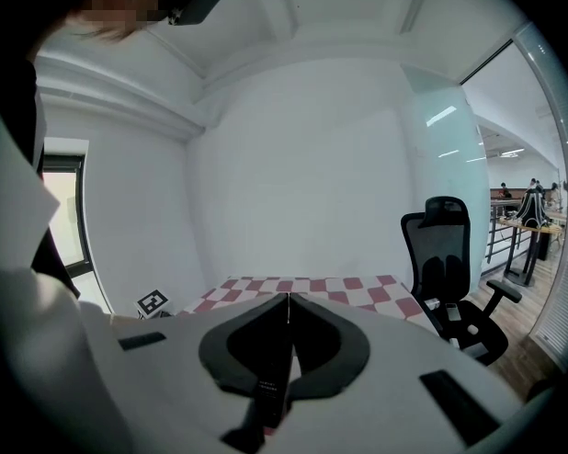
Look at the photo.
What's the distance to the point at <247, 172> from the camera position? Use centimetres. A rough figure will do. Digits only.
113

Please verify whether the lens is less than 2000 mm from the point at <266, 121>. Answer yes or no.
Yes

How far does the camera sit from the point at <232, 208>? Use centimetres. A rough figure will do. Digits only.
124

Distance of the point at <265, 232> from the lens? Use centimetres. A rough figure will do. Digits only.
120

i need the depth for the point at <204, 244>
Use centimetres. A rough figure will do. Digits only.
142

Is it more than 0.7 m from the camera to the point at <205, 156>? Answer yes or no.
Yes

